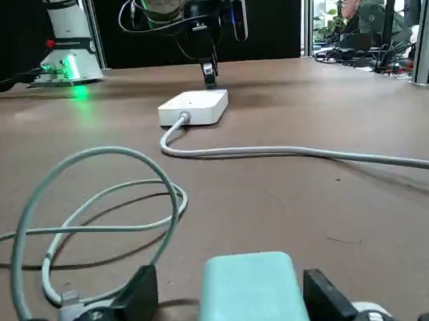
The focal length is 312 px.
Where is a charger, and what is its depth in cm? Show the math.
Position in the image: (250, 315)
Opposite edges: (199, 303), (305, 303)
Size in pixels = 305 - 199 = 106 px
Real size ≈ 4.0 cm
Distance = focal length × real size / size in pixels = 312 × 4.0 / 106 = 11.8 cm
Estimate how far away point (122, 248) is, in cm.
19.1
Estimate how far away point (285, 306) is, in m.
0.112
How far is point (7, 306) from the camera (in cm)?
15.3
